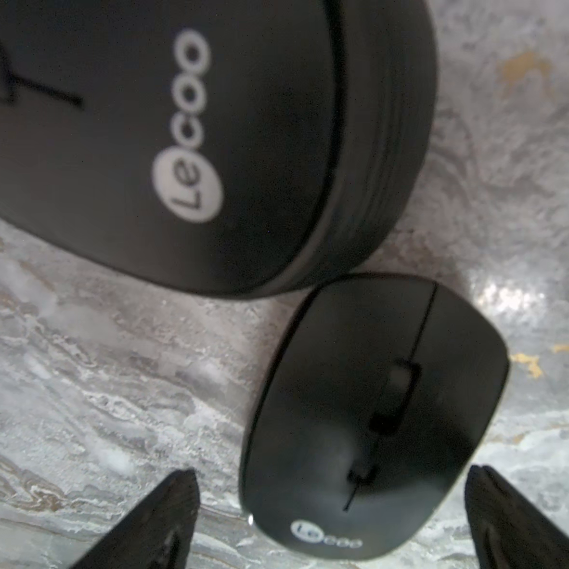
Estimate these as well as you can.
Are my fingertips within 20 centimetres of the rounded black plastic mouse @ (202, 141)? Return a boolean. True
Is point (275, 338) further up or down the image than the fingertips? Up
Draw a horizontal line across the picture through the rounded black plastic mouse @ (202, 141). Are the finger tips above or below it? Below
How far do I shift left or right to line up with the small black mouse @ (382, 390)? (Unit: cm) 1 centimetre right
